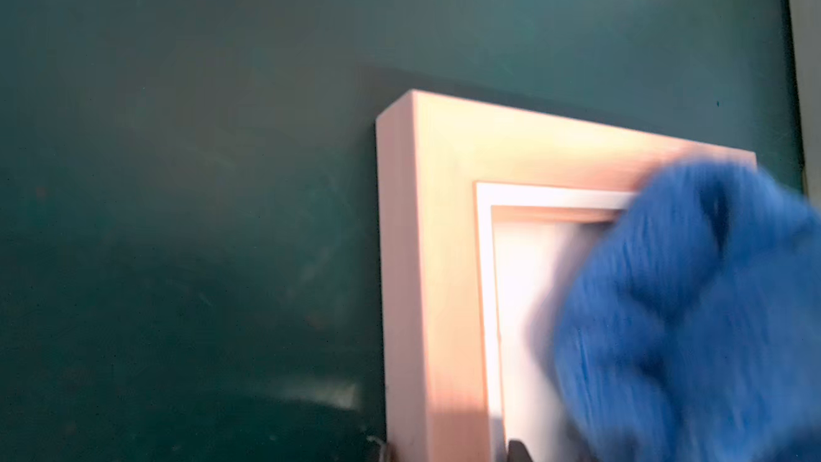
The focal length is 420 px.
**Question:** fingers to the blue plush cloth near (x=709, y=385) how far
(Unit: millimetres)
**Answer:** Around 58 millimeters to the blue plush cloth near (x=709, y=385).

